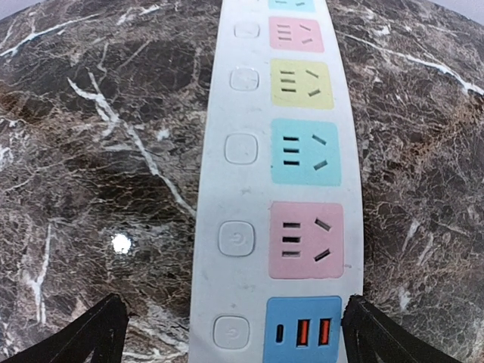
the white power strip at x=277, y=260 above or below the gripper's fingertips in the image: above
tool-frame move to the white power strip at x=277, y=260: 1.8 cm to the right, 1.1 cm up and 2.0 cm forward
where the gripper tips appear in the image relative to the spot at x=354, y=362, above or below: above
